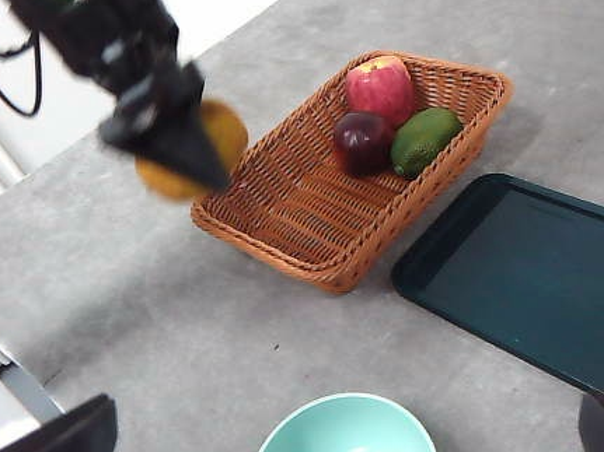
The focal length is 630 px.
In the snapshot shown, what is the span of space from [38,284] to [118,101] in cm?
33.6

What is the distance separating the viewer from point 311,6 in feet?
3.152

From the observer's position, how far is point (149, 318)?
599 millimetres

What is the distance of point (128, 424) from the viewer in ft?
1.701

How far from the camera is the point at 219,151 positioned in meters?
0.437

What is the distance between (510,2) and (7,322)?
69.7 centimetres

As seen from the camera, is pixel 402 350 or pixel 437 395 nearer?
pixel 437 395

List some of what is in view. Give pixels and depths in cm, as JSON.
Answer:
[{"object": "whole dark tray", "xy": [587, 295], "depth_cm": 47.0}, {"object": "tabletop", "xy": [140, 304], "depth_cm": 61.5}]

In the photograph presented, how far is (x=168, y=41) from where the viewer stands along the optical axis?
422mm

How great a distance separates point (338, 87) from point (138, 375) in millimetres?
348

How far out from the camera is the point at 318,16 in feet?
3.071

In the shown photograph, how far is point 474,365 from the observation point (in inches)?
18.16

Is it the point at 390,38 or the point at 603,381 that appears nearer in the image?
the point at 603,381

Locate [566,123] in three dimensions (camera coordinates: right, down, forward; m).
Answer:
(0.263, -0.102, 0.620)

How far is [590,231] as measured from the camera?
51.3cm

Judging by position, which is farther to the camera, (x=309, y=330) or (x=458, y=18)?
(x=458, y=18)

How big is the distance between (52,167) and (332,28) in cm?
41.6

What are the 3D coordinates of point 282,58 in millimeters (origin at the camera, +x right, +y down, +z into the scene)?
(-26, -228, 877)
